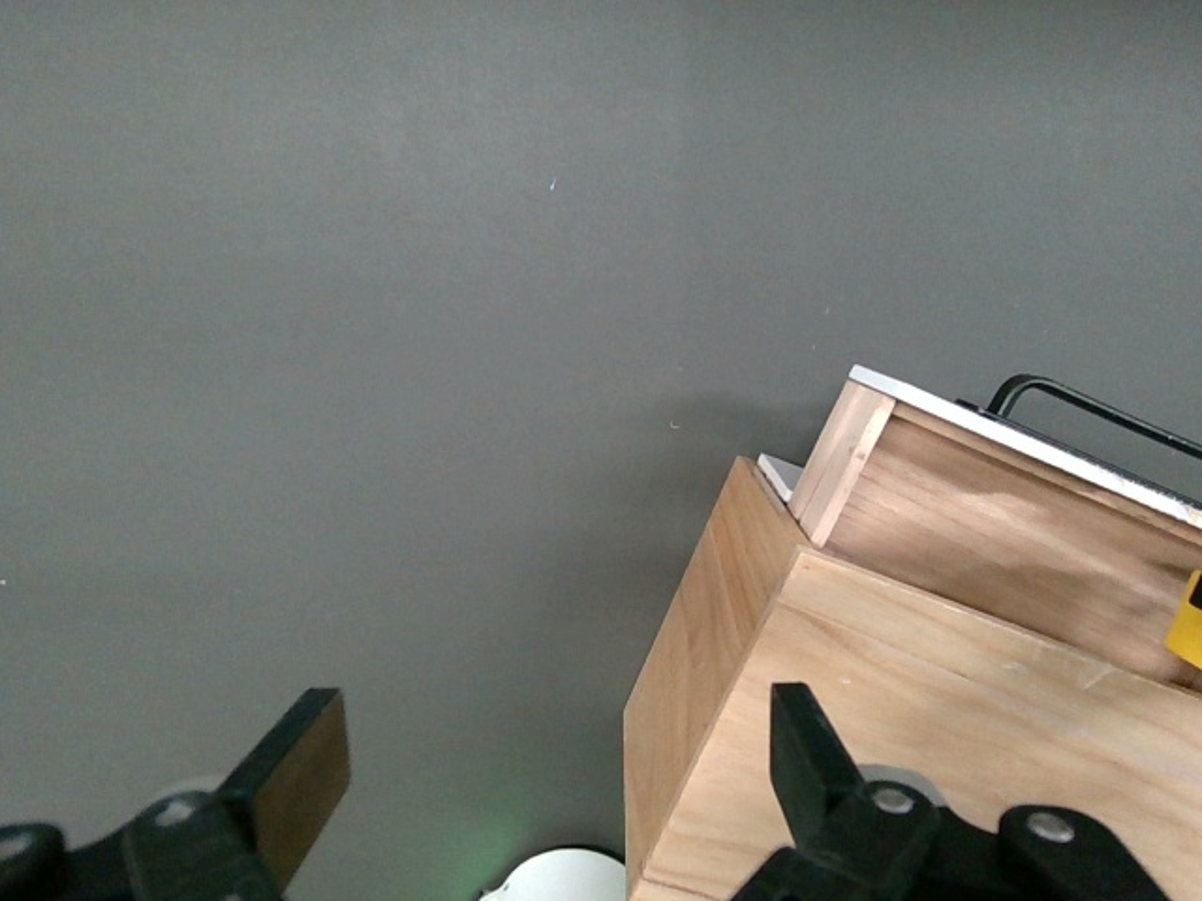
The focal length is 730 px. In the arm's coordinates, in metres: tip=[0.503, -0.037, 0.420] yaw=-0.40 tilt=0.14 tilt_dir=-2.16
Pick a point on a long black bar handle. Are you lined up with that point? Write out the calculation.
Long black bar handle: pixel (1011, 389)
Where the gripper would land: (608, 415)
Error right in the image ≈ 0.235 m
Error up in the image ≈ 0.040 m
Image right, in the arm's axes = (cos(yaw), sin(yaw)) = (cos(-0.40), sin(-0.40)) = (0.921, -0.389)
Image up, in the arm's axes = (-sin(yaw), cos(yaw)) = (0.389, 0.921)
Move = error right · image right + error up · image up = 0.235 · (0.921, -0.389) + 0.040 · (0.389, 0.921) = (0.232, -0.055) m
Target = tip + move = (0.503, -0.037) + (0.232, -0.055) = (0.735, -0.092) m
Distance to move = √(0.232² + (-0.055)²) = 0.238 m
Lined up (within 0.02 m)? 0.238 ≥ 0.02, so no
